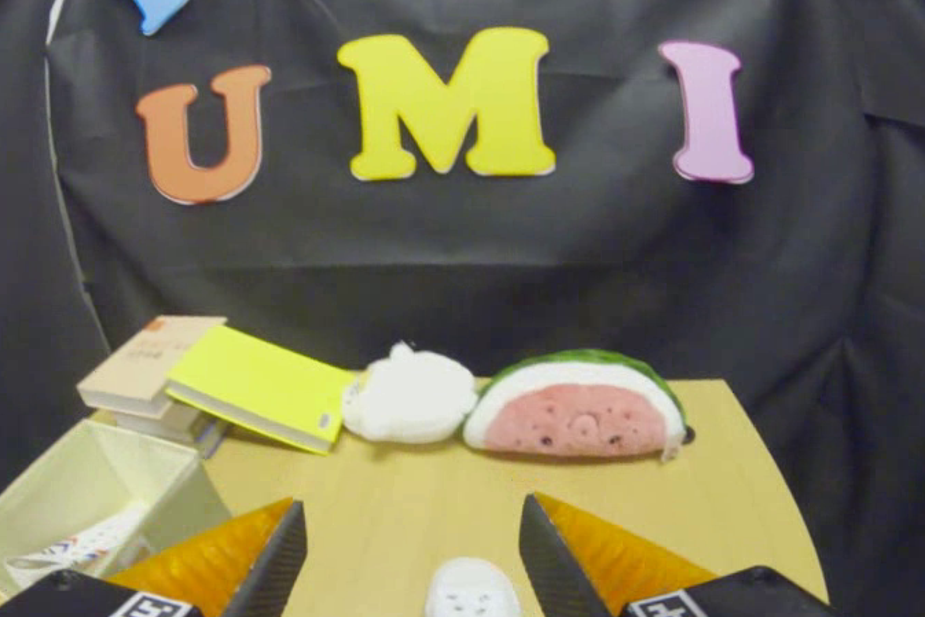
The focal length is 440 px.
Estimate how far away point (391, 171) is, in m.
0.687
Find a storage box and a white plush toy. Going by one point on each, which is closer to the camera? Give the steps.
Storage box: pixel (112, 469), depth ≈ 43.7 cm
White plush toy: pixel (411, 396), depth ≈ 56.7 cm
Comparison: 43.7 < 56.7
Closer: storage box
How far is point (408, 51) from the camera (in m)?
0.581
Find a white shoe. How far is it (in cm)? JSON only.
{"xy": [473, 602], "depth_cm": 30.3}
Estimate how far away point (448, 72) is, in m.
0.590
